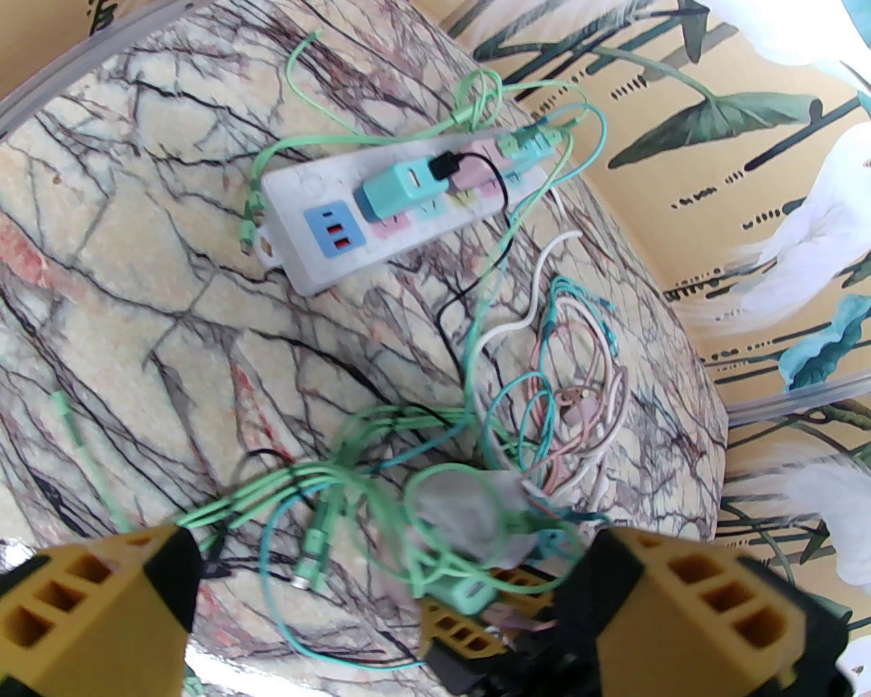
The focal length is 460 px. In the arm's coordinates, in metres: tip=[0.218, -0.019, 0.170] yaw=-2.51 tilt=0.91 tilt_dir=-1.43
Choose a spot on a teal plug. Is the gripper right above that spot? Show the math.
Teal plug: pixel (393, 192)
Spot straight below the gripper: (214, 494)
Gap right in the image ≈ 0.072 m
Gap up in the image ≈ 0.171 m
Image right, in the arm's axes = (cos(yaw), sin(yaw)) = (cos(-2.51), sin(-2.51)) = (-0.807, -0.590)
Image up, in the arm's axes = (-sin(yaw), cos(yaw)) = (0.590, -0.807)
Move = gap right × image right + gap up × image up = 0.072 × (-0.807, -0.590) + 0.171 × (0.590, -0.807) = (0.043, -0.180) m
Target = tip + move = (0.218, -0.019) + (0.043, -0.180) = (0.261, -0.199) m
Distance to move = √(0.043² + (-0.180)²) = 0.185 m
Lined up (within 0.02 m)? 0.185 ≥ 0.02, so no
